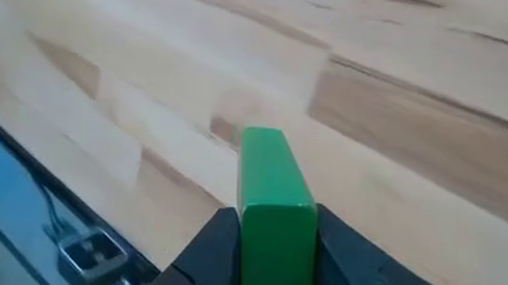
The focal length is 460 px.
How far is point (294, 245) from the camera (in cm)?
8.8
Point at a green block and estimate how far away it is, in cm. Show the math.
Pixel: (276, 220)
Edge pixels: (240, 220), (316, 220)
Span in pixels = 316 - 240 = 76 px
Actual span ≈ 1.5 cm
Depth = focal length * actual span / span in pixels = 460 * 1.5 / 76 = 9.1 cm
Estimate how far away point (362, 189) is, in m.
0.260
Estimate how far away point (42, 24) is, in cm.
42.2
